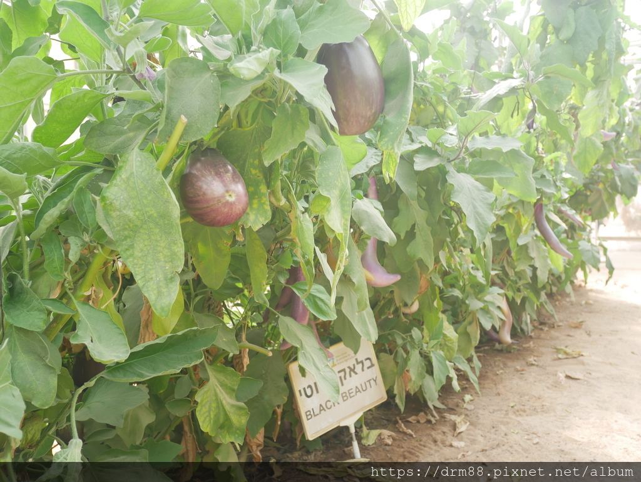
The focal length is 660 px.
1. Checking: how far is the dried brown leaf at 146,323 from my camera right now (cm)?
100.4 cm
2. Depth comparison between the thick green stem at 79,292 and the long slender purple eggplant at 371,252: which is farther?
the long slender purple eggplant
3. How far do you reckon the long slender purple eggplant at 371,252 is from the dried brown leaf at 146,323 (cm)?
51.8 cm
